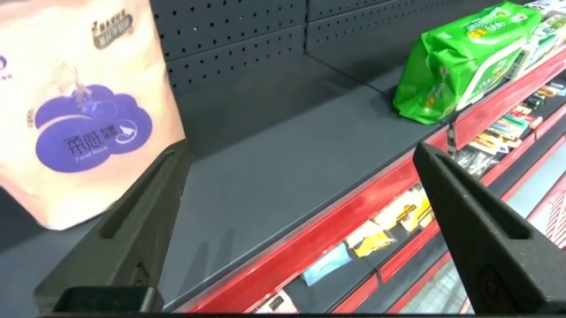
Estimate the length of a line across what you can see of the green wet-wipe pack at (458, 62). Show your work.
Actual size ≈ 22.0 cm
Edges: (395, 97), (542, 16)
Size in pixels = √((542 − 395)² + (97 − 16)²) = 168 px
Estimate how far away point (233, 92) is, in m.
0.467
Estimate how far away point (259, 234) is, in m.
0.275
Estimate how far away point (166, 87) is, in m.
0.280
